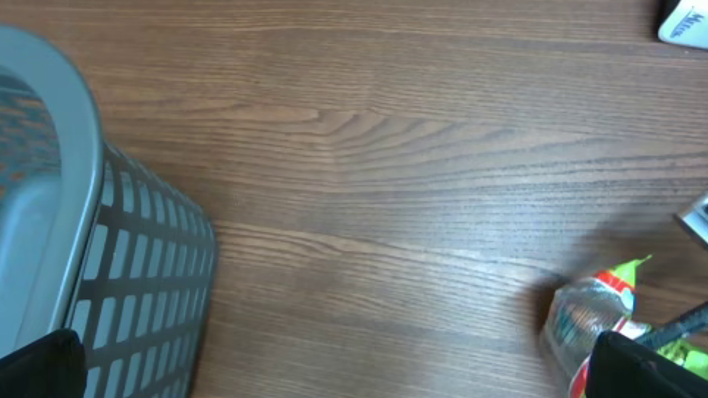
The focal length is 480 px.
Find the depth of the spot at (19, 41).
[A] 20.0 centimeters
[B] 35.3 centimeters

A

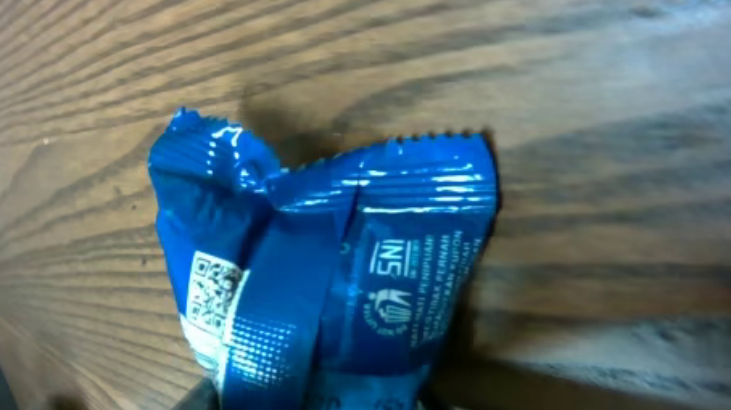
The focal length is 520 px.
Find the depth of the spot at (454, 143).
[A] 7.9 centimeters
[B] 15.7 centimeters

A

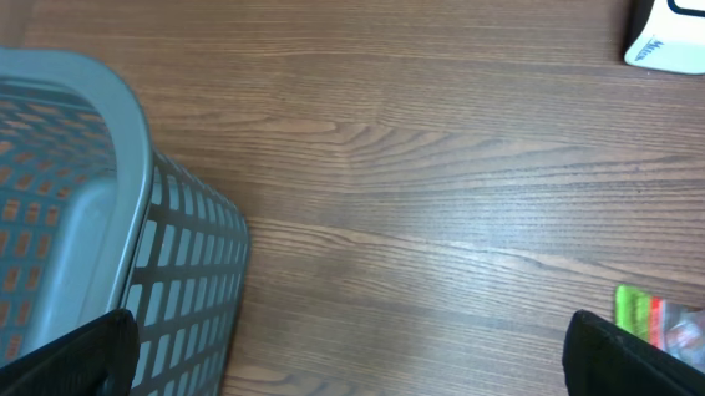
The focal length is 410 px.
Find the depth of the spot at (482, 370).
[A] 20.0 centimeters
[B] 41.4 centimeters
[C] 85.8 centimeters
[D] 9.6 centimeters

B

